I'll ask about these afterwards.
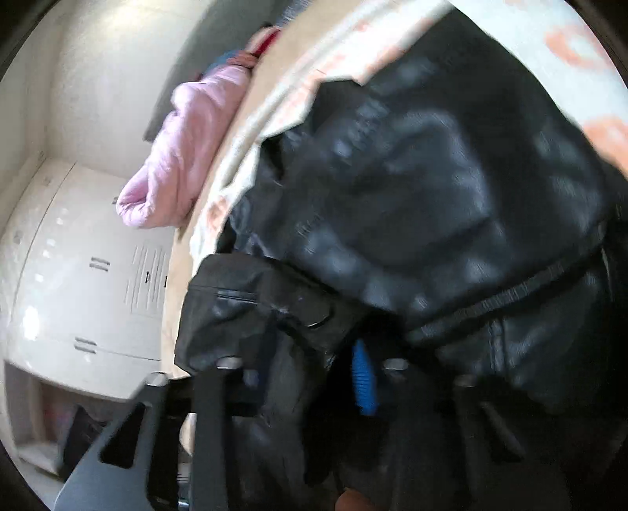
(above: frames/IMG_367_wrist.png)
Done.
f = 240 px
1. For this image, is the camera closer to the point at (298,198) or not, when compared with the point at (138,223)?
yes
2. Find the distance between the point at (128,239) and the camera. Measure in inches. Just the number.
76
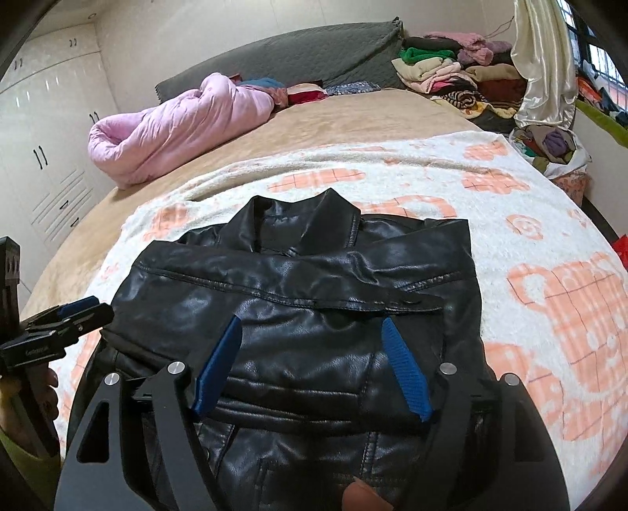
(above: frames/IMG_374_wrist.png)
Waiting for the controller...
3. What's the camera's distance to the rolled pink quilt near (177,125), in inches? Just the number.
29
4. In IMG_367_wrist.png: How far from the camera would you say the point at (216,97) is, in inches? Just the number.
31
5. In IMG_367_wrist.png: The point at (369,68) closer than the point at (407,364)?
no
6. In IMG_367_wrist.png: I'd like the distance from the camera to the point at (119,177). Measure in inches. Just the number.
80
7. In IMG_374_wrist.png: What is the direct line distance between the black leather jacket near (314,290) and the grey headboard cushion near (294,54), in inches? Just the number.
76
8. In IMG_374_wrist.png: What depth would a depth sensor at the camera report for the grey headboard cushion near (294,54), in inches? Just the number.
52
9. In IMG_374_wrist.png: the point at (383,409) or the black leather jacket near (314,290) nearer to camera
point at (383,409)
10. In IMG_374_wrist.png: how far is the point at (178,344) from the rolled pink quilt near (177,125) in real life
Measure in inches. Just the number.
35
